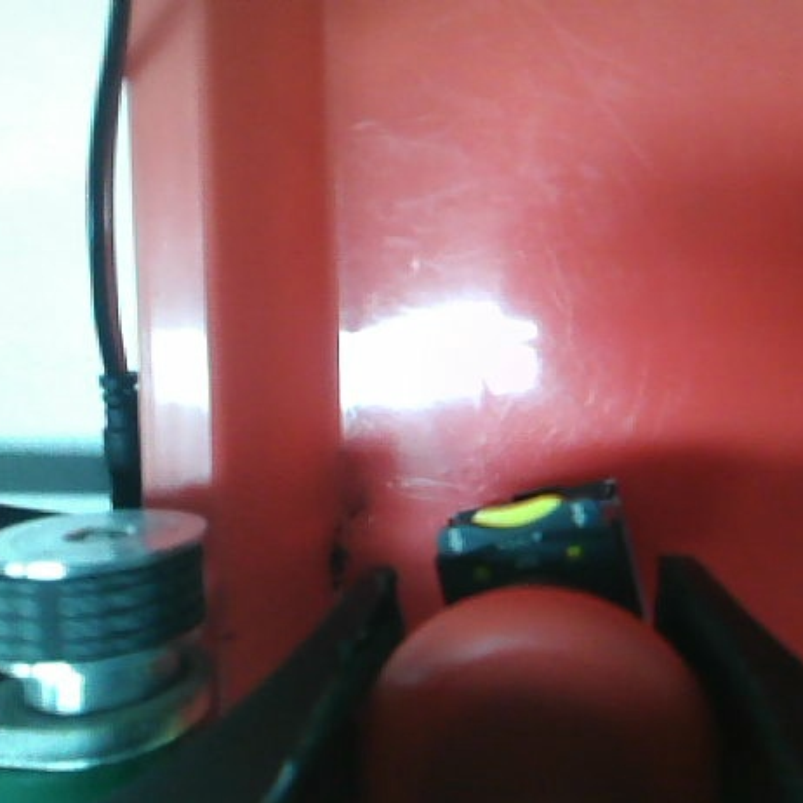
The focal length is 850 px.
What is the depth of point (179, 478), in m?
0.141
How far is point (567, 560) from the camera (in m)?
0.124
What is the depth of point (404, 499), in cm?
17.0
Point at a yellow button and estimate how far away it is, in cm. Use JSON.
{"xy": [518, 513], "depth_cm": 12.5}
